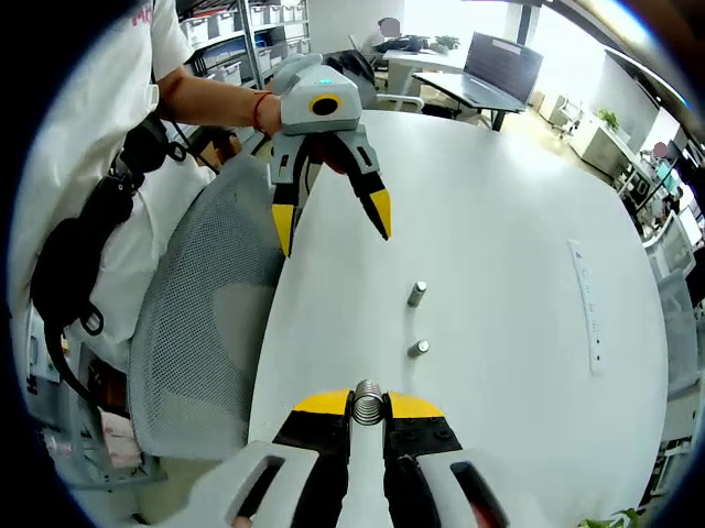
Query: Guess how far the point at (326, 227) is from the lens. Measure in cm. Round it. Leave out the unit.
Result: 38
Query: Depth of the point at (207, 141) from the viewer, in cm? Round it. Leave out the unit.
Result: 108
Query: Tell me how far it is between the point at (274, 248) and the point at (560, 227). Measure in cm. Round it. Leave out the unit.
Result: 61
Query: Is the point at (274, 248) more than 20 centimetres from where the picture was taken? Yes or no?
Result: Yes.
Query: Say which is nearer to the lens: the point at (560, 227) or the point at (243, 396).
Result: point at (243, 396)
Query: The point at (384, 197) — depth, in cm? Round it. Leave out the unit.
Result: 22
